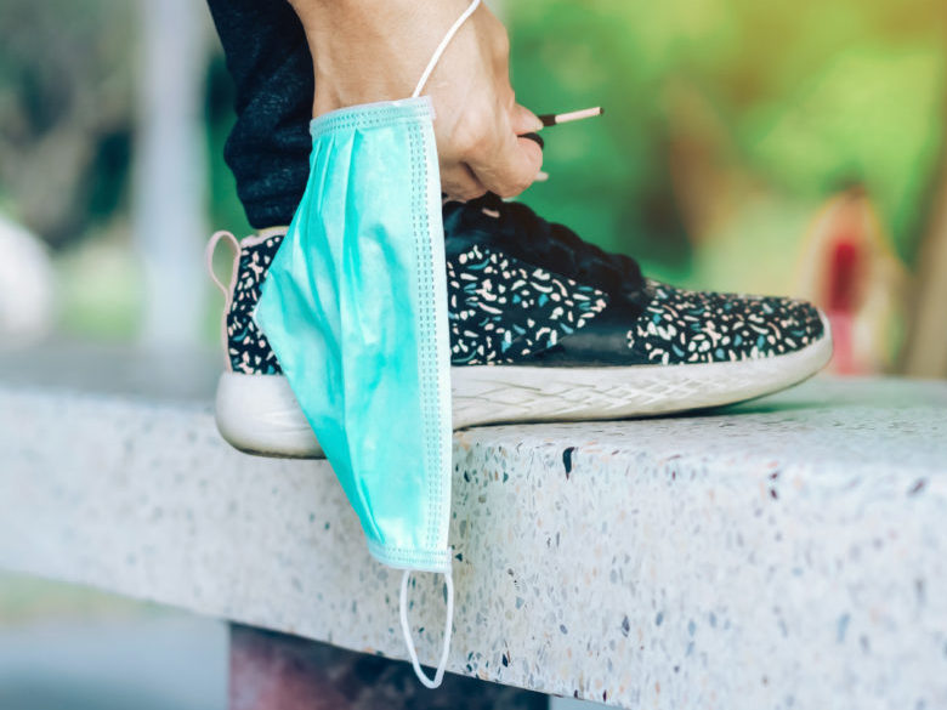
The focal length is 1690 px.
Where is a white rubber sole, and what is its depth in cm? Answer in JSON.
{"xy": [525, 393], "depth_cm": 74.2}
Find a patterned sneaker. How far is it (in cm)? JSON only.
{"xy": [540, 335], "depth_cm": 73.5}
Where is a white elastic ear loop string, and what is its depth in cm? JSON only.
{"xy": [410, 636], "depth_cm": 72.6}
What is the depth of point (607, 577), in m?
0.669
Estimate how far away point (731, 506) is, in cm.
63.9
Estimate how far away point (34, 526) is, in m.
0.940
